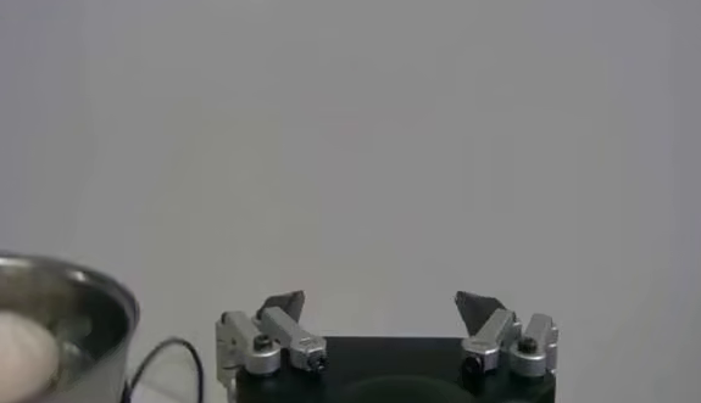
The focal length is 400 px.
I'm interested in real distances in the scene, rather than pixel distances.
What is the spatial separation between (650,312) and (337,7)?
43.9 centimetres

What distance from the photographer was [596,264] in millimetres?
359

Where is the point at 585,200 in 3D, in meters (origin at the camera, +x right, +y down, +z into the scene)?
(0.218, -0.001, 0.361)

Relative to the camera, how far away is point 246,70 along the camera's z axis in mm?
502

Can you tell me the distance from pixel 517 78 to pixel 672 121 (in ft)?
0.45

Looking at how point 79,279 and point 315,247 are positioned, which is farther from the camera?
point 315,247

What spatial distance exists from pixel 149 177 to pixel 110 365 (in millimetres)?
381

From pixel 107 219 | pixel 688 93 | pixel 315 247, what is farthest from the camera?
pixel 107 219

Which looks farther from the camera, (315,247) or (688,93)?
(315,247)

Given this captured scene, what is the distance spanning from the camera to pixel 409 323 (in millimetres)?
425

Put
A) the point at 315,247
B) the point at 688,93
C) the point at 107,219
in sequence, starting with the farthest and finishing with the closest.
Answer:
the point at 107,219 → the point at 315,247 → the point at 688,93

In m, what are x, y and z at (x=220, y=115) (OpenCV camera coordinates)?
(-0.168, -0.111, 0.520)

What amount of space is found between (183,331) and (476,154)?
440 mm

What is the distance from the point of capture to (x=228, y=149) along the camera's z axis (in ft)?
1.69

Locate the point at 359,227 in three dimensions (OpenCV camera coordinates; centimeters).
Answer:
(1.0, 2.9, 44.6)

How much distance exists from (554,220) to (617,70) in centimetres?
14.6

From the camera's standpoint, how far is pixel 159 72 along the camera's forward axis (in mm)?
558

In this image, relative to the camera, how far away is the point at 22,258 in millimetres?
362

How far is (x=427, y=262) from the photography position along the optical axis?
418 millimetres

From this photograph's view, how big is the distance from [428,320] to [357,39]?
315 mm

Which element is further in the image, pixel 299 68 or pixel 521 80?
pixel 299 68

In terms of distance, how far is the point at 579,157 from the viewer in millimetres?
363

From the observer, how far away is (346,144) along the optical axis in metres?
0.45
